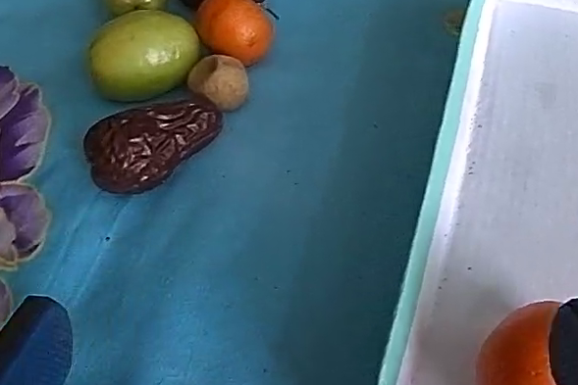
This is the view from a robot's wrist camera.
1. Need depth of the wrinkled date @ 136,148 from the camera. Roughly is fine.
8 in
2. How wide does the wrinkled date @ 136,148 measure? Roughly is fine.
1 in
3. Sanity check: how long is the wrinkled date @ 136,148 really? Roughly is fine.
2 in
